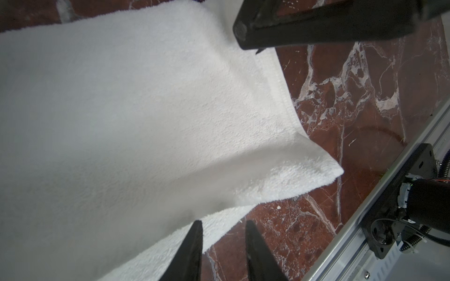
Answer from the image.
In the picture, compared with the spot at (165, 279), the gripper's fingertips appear higher.
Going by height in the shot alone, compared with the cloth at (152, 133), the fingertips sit lower.
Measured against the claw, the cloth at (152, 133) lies left.
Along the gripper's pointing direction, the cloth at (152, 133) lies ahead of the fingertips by 0.04 meters.
